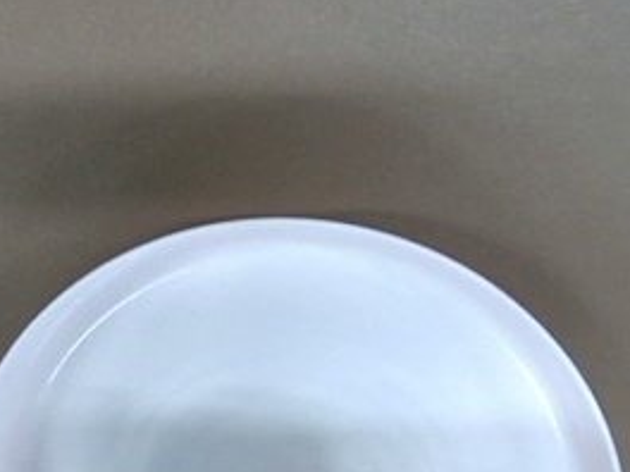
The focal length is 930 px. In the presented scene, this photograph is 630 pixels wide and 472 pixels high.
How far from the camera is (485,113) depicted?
0.795 feet

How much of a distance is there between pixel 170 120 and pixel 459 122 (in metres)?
0.075

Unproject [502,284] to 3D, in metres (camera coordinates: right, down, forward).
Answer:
(0.051, 0.014, 0.252)

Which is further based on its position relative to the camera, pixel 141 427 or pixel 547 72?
pixel 141 427

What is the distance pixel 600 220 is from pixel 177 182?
0.113 metres

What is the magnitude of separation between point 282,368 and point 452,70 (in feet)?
0.301

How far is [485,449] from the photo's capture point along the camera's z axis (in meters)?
0.258

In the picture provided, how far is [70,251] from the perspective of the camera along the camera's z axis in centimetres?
25.5

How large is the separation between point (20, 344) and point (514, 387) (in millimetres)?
133

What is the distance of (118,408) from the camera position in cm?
26.1

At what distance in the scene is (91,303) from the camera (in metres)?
0.246

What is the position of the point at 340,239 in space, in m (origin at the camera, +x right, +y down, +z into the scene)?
(0.006, 0.001, 0.240)

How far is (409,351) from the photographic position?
0.253 m

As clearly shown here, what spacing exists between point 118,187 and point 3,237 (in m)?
0.036

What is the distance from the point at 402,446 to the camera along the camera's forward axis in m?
0.260

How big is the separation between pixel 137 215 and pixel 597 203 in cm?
12.3

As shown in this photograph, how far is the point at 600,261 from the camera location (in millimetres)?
249

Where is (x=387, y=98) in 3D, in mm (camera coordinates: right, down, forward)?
(19, -35, 243)

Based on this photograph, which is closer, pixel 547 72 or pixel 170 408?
pixel 547 72

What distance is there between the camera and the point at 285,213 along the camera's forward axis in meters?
0.251
